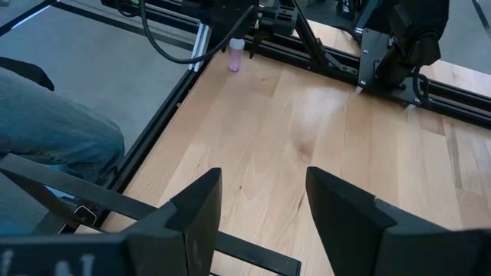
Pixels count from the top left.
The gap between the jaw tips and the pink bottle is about 38.6 cm.
